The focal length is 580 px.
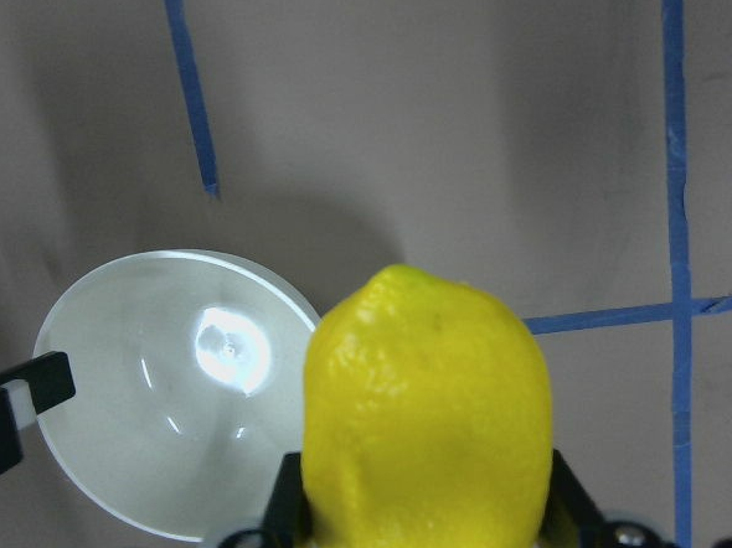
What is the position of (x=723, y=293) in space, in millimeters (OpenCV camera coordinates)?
(194, 10, 308)

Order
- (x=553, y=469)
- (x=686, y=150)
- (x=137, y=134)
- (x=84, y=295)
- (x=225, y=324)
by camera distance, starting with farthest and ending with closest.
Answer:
(x=225, y=324)
(x=137, y=134)
(x=686, y=150)
(x=84, y=295)
(x=553, y=469)

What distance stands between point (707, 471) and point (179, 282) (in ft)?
1.068

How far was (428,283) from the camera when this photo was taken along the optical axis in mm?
133

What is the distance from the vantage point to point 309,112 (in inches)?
11.87

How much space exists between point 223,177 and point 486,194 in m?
0.142

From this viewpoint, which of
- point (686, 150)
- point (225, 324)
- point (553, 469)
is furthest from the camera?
point (225, 324)

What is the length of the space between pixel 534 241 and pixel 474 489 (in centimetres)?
21.1

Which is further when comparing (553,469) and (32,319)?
(32,319)

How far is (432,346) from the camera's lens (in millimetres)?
121

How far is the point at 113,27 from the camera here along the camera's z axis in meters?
0.299

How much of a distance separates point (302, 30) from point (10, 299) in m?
0.232

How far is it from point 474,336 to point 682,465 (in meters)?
0.288

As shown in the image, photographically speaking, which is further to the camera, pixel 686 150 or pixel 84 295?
pixel 686 150

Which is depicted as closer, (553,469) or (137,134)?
(553,469)

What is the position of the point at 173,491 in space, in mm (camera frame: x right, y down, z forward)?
(-103, 117, 311)

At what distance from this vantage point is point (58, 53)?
0.999 feet

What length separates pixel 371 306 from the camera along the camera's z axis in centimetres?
12.8

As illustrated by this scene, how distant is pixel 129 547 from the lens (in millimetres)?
388

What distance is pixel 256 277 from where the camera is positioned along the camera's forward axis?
0.837 ft

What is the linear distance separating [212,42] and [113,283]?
0.131 m

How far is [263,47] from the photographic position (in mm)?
295

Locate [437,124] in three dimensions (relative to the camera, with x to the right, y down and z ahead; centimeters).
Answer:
(3.7, -7.7, 29.8)
